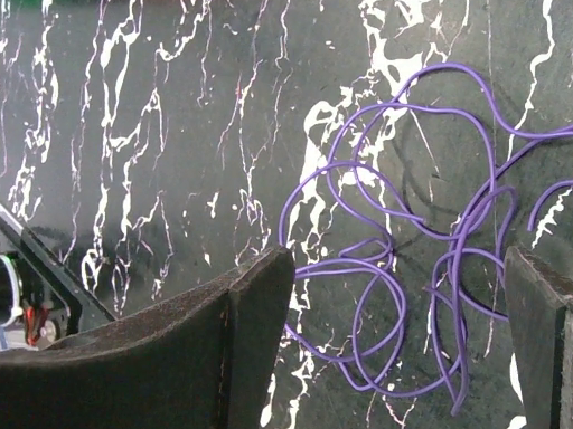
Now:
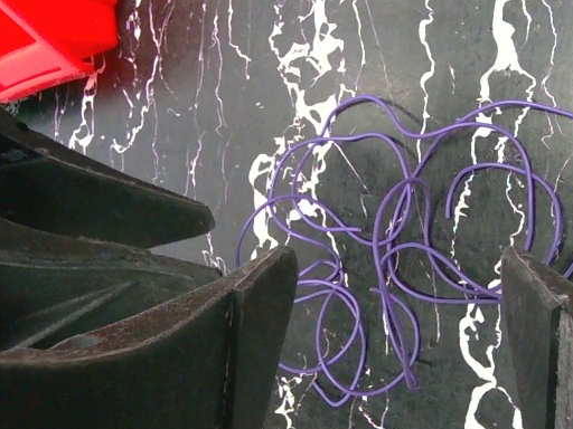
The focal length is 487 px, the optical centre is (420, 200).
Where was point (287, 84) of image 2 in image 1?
[366, 27]
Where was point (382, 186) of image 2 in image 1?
[457, 173]
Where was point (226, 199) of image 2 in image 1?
[275, 141]
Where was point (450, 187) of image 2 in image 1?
[540, 196]
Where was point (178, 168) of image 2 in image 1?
[227, 93]
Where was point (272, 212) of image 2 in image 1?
[324, 168]
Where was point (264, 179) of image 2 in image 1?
[321, 130]
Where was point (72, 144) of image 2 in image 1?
[115, 38]
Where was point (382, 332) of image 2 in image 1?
[424, 329]
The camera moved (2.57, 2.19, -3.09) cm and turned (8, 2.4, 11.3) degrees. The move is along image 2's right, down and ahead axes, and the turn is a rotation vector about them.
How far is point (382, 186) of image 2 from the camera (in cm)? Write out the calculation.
Same point in image 1: (457, 173)
Lens distortion: small
Without the rotation = (457, 173) rotated by (-8, -2.4, -11.3) degrees = (437, 236)
Parallax in x = 437 - 382 = 55 px
Pixels from centre = 437 - 420 = 17 px
Depth = (focal length * move right - pixels from centre * move ahead) / parallax = (487 * 2.57 - 17 * (-3.09)) / 55 = (1251.59 - (-52.53)) / 55 = 1304.12 / 55 = 23.7 cm
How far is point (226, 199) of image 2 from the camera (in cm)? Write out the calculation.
Same point in image 1: (275, 141)
Lens distortion: small
Without the rotation = (275, 141) rotated by (-8, -2.4, -11.3) degrees = (251, 240)
Parallax in y = 240 - 199 = 41 px
Pixels from centre = 240 - 200 = 40 px
Depth = (focal length * move down - pixels from centre * move ahead) / parallax = (487 * 2.19 - 40 * (-3.09)) / 41 = (1066.53 - (-123.6)) / 41 = 1190.13 / 41 = 29.0 cm
